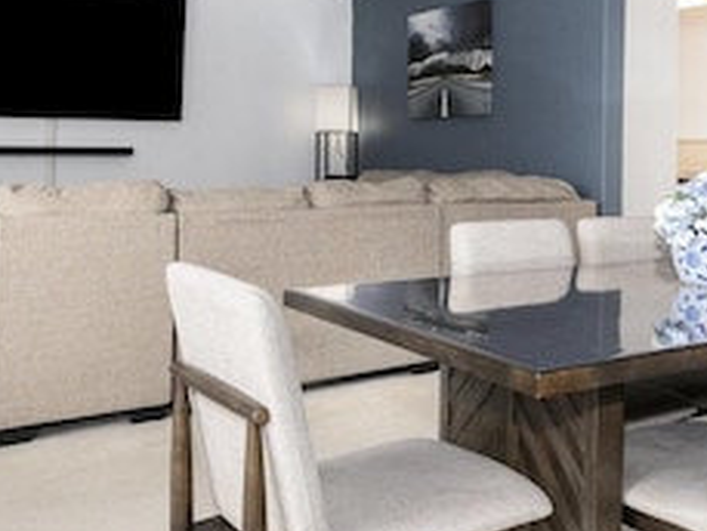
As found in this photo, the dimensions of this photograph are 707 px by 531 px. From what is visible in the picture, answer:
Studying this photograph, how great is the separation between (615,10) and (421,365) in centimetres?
218

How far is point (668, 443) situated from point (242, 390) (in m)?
0.95

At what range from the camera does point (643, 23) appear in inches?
207

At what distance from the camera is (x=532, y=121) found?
5853 mm

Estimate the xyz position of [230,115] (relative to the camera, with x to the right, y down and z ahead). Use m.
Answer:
(-0.88, -1.13, 7.65)

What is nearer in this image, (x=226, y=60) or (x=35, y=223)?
(x=35, y=223)

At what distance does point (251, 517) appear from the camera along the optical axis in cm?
162

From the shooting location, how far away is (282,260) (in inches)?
167

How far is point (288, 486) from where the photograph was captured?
5.34 ft

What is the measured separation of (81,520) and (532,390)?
1981 millimetres

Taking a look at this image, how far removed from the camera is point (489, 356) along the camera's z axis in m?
1.62

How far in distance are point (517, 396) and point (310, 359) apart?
2.36 meters

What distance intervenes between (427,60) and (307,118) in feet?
4.59

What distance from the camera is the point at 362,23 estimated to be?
306 inches

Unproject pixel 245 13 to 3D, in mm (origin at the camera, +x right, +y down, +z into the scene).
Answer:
(-779, -1890, 7603)

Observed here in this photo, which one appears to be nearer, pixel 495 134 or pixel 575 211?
pixel 575 211

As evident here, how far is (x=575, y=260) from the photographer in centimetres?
292

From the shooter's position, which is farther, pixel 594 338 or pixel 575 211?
pixel 575 211

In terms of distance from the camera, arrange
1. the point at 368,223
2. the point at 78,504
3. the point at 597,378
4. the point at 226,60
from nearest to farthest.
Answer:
the point at 597,378 < the point at 78,504 < the point at 368,223 < the point at 226,60

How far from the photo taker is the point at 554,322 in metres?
1.92

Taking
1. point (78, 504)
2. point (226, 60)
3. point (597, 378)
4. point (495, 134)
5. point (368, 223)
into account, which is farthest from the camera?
point (226, 60)

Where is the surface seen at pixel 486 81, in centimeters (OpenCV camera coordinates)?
(84, -116, 623)

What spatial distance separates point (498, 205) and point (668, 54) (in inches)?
59.8
